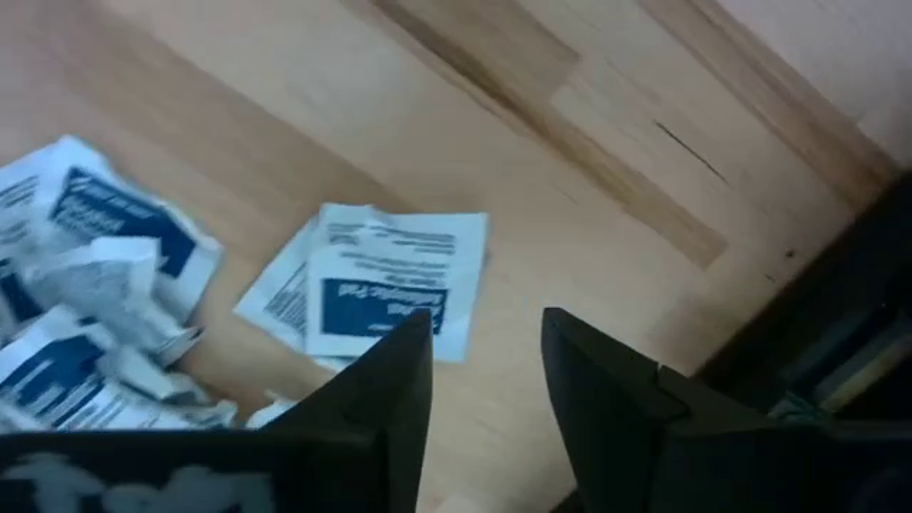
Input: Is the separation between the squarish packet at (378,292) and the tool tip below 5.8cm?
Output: yes
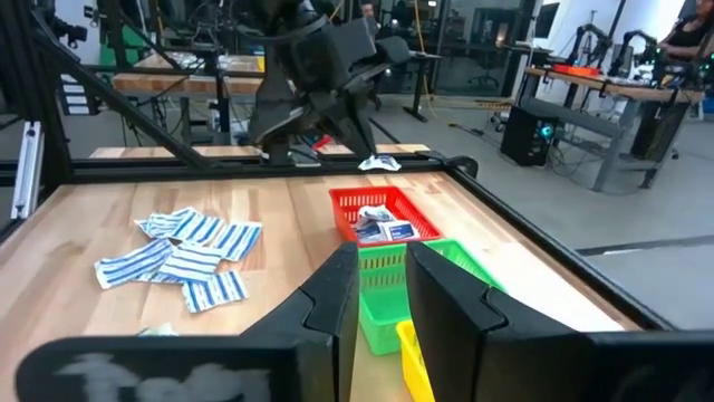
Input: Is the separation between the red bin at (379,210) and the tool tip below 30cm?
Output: no
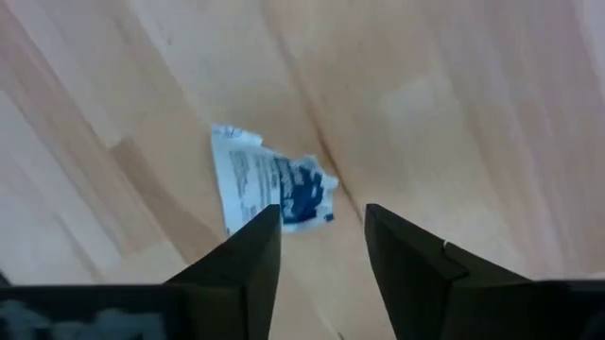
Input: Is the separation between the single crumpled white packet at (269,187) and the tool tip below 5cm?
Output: yes
